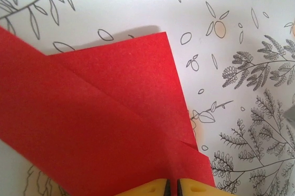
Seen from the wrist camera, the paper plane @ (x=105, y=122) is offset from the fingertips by 0.026 metres left.
